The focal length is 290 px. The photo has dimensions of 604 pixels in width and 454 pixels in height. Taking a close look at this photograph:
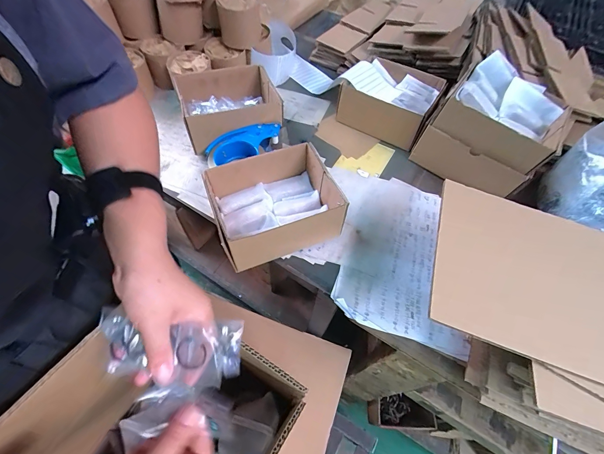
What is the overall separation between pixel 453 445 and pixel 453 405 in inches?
15.11

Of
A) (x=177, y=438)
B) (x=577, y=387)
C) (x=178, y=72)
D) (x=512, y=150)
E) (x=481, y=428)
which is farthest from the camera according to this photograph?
(x=178, y=72)

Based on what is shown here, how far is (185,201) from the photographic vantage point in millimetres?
529

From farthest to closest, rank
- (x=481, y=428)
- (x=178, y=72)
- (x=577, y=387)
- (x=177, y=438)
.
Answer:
(x=178, y=72), (x=481, y=428), (x=577, y=387), (x=177, y=438)

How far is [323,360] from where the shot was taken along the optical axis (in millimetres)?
639

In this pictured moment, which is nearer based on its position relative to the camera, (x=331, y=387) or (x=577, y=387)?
(x=577, y=387)

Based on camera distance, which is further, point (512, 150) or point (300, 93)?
point (300, 93)

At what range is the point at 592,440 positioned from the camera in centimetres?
34.0

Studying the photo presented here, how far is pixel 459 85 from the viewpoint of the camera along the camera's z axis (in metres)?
0.52

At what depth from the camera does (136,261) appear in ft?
0.86

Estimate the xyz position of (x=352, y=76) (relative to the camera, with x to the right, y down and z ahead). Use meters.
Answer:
(0.118, -0.354, 0.696)

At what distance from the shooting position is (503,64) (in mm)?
541

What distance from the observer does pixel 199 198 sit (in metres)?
0.54

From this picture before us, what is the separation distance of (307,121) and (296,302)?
0.49m

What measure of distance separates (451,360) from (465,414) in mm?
248

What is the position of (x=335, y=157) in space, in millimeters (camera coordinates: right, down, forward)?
(72, -149, 630)

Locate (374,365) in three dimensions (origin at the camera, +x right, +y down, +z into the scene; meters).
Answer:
(0.145, 0.277, 0.590)

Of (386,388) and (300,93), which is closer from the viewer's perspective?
(386,388)

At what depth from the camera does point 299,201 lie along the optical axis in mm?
507

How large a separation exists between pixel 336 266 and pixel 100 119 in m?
0.36

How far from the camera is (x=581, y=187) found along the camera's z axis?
49.7cm

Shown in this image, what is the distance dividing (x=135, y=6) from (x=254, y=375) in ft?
2.65

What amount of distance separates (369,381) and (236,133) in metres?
0.62
